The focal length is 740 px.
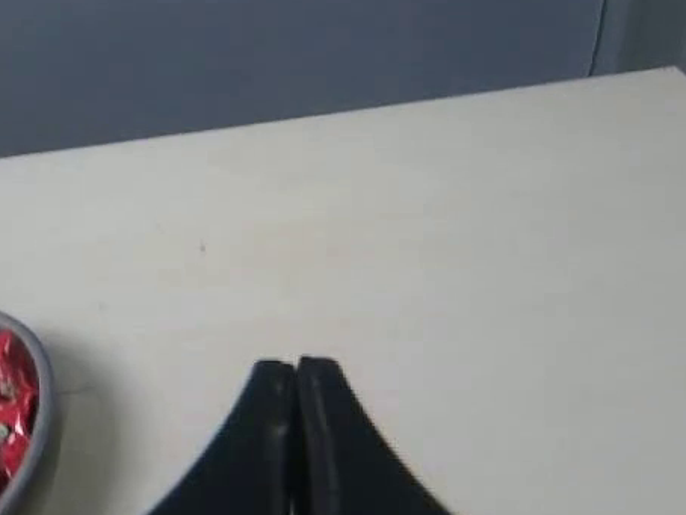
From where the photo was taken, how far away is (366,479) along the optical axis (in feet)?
0.270

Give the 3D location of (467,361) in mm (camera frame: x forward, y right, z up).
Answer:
(456, 74, -62)

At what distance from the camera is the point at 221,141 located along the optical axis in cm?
67.5

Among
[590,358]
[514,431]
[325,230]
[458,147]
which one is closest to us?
[514,431]

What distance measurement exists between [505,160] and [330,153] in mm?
147

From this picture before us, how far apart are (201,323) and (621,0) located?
0.747 meters

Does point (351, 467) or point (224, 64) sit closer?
point (351, 467)

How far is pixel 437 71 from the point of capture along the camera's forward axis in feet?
3.200

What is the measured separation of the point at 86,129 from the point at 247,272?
0.520 metres

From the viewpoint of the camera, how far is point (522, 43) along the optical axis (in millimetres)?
967

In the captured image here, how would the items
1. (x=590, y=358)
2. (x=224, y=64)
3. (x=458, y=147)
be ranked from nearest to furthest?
(x=590, y=358), (x=458, y=147), (x=224, y=64)

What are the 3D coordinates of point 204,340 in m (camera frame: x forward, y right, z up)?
(0.483, -0.090, -0.054)

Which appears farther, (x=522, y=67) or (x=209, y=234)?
(x=522, y=67)

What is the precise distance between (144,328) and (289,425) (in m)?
0.421

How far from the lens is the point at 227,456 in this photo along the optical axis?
86 millimetres

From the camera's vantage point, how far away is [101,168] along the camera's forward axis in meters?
0.655

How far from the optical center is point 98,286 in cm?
53.2

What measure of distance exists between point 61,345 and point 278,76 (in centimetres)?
54.9

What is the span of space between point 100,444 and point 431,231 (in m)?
0.269

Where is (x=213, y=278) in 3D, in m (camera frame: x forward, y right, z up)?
(0.529, -0.092, -0.015)

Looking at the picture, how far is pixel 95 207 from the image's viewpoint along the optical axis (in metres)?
0.607

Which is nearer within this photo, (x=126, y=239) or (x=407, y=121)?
(x=126, y=239)

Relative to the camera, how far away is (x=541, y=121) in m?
0.658
